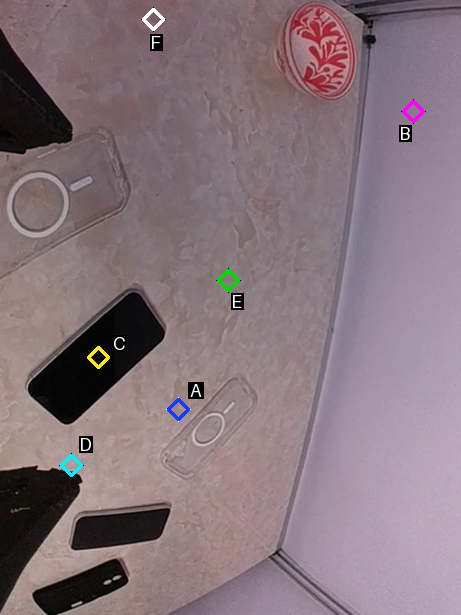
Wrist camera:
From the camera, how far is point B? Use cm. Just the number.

44.8

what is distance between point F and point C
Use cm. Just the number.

32.9

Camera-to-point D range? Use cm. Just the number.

38.1

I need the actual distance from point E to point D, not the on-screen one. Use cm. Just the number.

27.9

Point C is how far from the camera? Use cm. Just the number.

35.6

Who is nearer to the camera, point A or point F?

point F

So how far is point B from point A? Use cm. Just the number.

51.6

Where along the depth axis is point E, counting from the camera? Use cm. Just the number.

43.9

